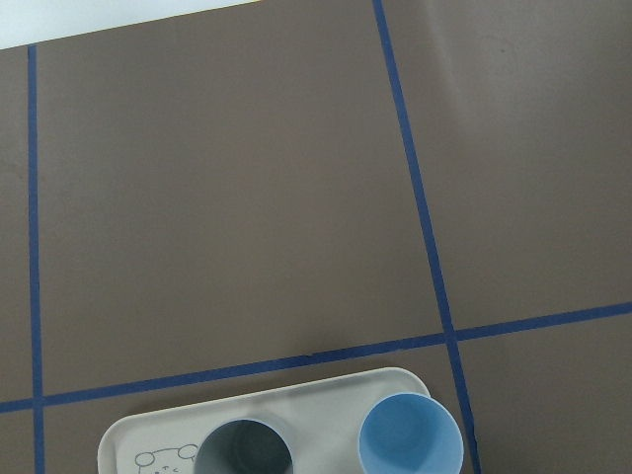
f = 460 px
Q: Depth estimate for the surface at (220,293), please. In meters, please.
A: 0.46 meters
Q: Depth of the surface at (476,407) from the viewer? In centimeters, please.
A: 42 centimeters
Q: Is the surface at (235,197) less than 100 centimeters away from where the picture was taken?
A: Yes
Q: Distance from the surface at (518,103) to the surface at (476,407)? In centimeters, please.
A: 31 centimeters
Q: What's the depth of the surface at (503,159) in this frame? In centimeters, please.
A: 47 centimeters
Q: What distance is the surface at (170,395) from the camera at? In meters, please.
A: 0.44 meters
